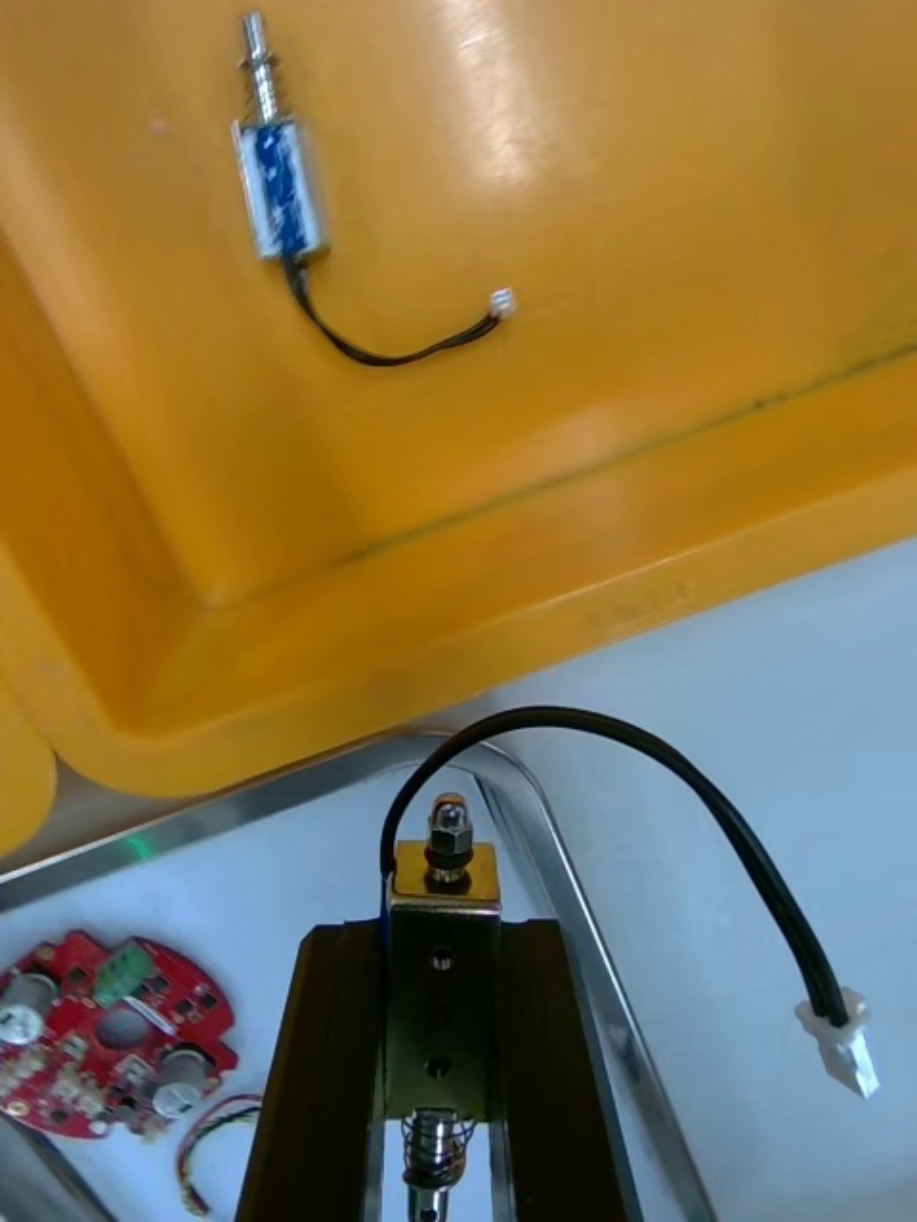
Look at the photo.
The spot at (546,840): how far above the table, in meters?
0.029 meters

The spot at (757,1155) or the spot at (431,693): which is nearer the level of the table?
The spot at (757,1155)

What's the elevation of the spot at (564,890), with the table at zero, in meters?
0.029 meters

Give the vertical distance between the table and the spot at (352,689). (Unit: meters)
0.066 meters

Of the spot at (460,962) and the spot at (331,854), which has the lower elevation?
The spot at (331,854)

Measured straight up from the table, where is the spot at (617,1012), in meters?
0.029 meters

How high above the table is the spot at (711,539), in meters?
0.068 meters

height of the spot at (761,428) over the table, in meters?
0.016 meters

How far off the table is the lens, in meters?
0.214 meters

